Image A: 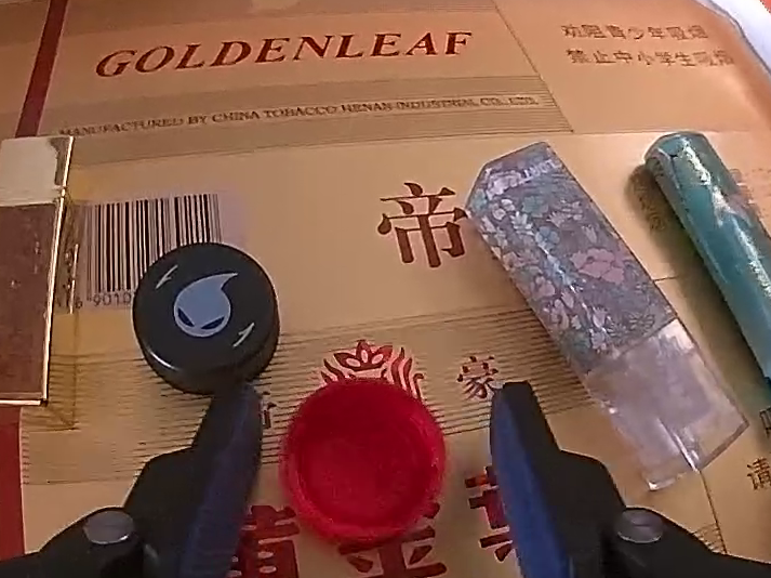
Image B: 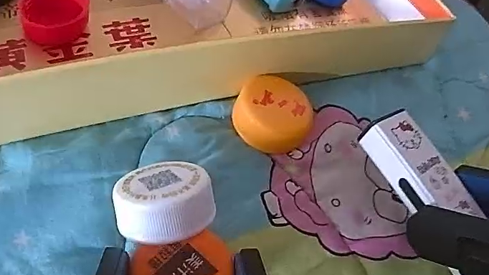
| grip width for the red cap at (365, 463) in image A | 30 millimeters |
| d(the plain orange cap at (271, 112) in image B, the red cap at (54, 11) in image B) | 105 millimeters |
